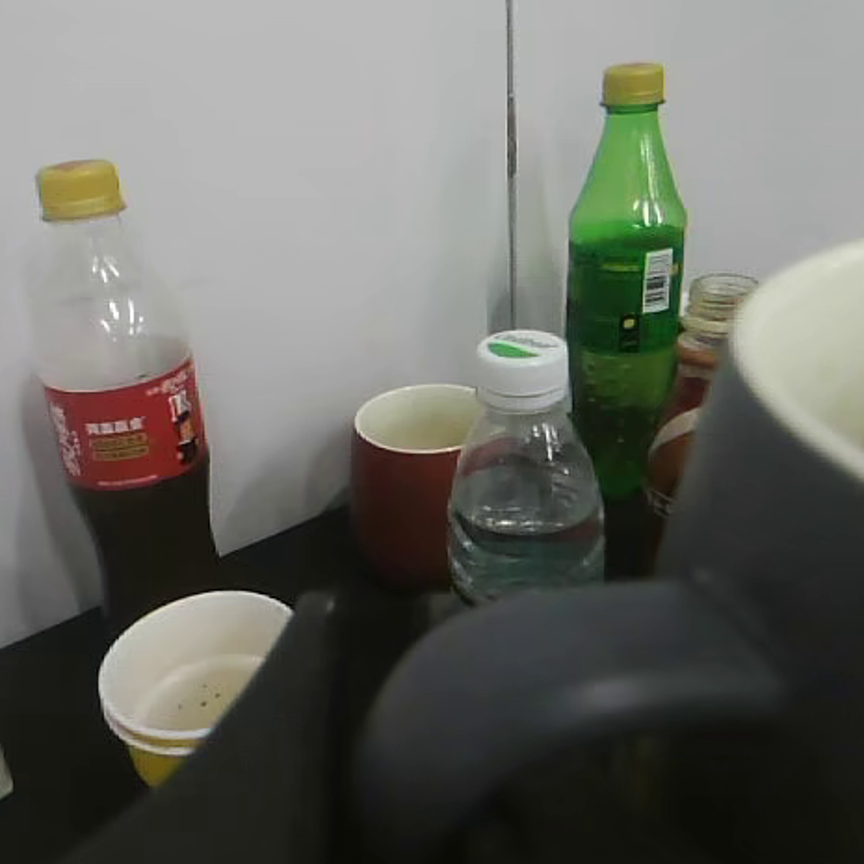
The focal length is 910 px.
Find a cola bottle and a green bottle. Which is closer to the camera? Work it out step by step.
Cola bottle: at (116, 370), depth ≈ 35.1 cm
Green bottle: at (627, 227), depth ≈ 46.9 cm
Compare the depths: 35.1 < 46.9
Answer: cola bottle
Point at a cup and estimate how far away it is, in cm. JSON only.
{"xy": [181, 664], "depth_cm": 34.0}
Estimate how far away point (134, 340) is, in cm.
35.5
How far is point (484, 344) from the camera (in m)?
0.316
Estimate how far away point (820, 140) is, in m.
0.689
